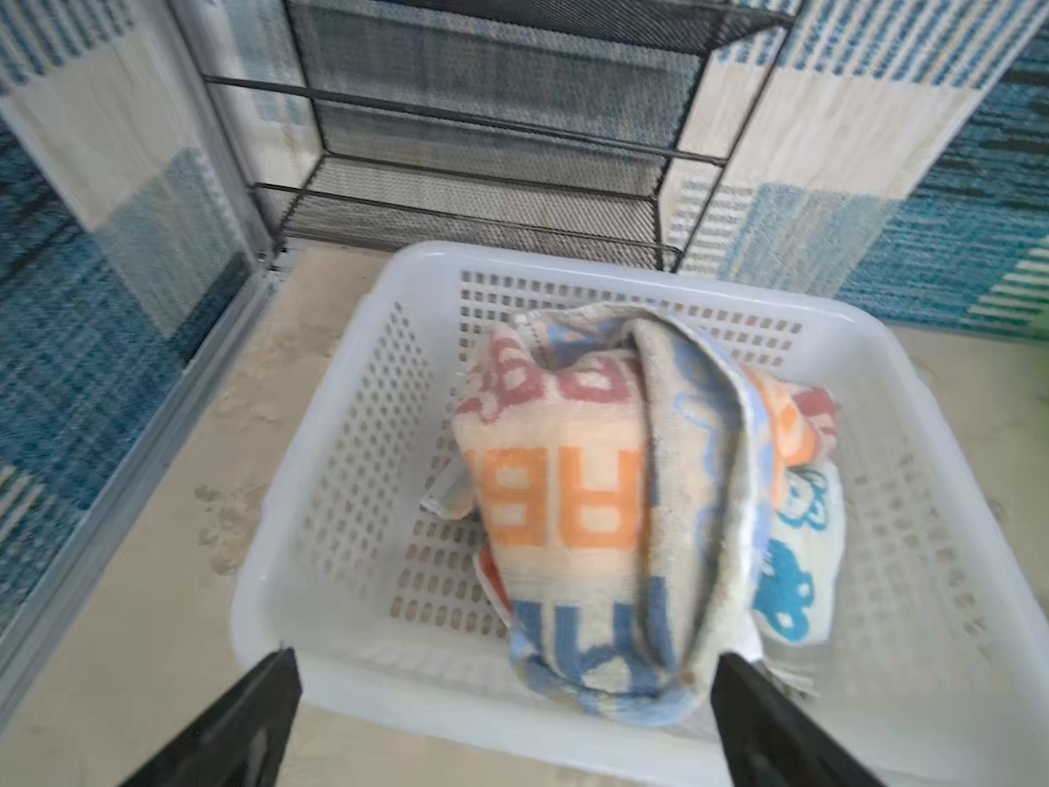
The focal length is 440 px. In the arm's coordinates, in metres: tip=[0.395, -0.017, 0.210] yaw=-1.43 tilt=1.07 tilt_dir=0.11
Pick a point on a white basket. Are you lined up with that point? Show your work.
White basket: pixel (947, 700)
Where the gripper would land if it went straight down: (482, 679)
Gap right in the image ≈ 0.215 m
Gap up in the image ≈ -0.011 m
Image right, in the arm's axes = (cos(yaw), sin(yaw)) = (cos(-1.43), sin(-1.43)) = (0.140, -0.990)
Image up, in the arm's axes = (-sin(yaw), cos(yaw)) = (0.990, 0.140)
Move = gap right · image right + gap up · image up = 0.215 · (0.140, -0.990) + (-0.011) · (0.990, 0.140) = (0.019, -0.214) m
Target = tip + move = (0.395, -0.017) + (0.019, -0.214) = (0.414, -0.231) m
Distance to move = √(0.019² + (-0.214)²) = 0.215 m
Lined up (within 0.02 m)? 0.215 ≥ 0.02, so no
